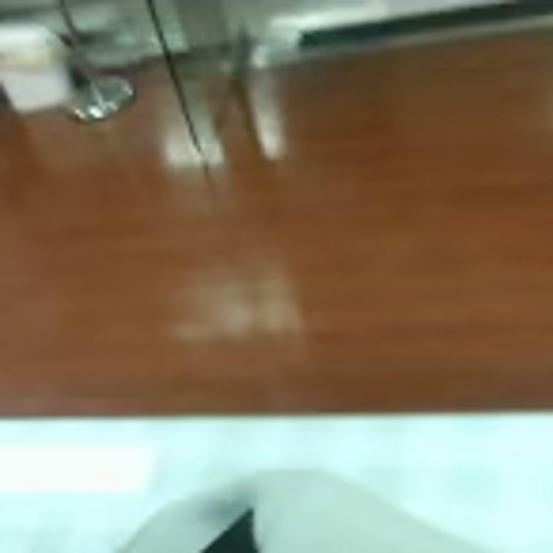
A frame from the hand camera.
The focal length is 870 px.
the spot at (206,338) distance from viewpoint = 0.778 m.
the spot at (433,251) distance from viewpoint = 0.786 m.
the spot at (323,164) distance from viewpoint = 0.943 m.
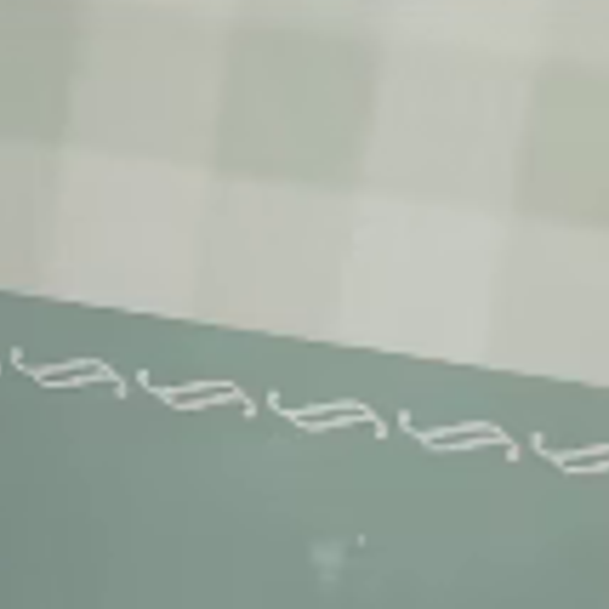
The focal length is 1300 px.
the spot at (389,179) distance from viewpoint = 0.350 m.
the spot at (253,122) distance from viewpoint = 0.349 m.
the spot at (42,99) distance from viewpoint = 0.348 m.
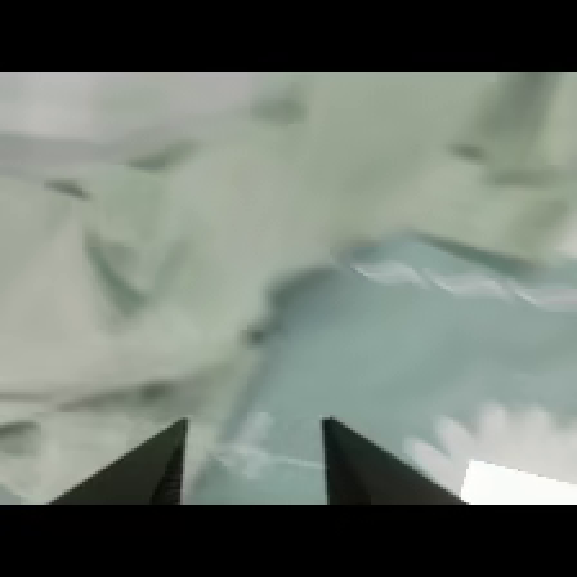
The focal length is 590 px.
the spot at (428,173) distance from viewpoint = 0.243 m.
the spot at (521,253) distance from viewpoint = 0.243 m.
the spot at (271,106) distance from viewpoint = 0.254 m.
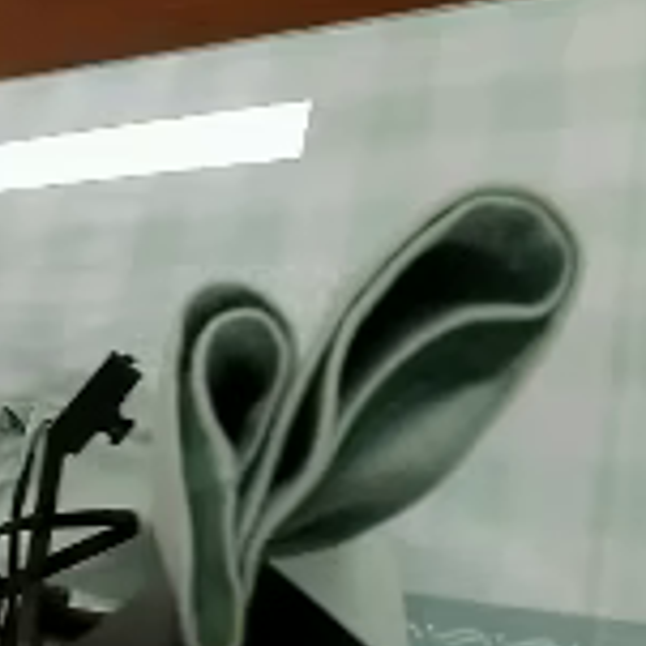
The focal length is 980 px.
the spot at (588,2) distance from viewpoint = 0.595 m.
the spot at (635,53) distance from viewpoint = 0.569 m.
the spot at (233,233) distance from viewpoint = 0.629 m.
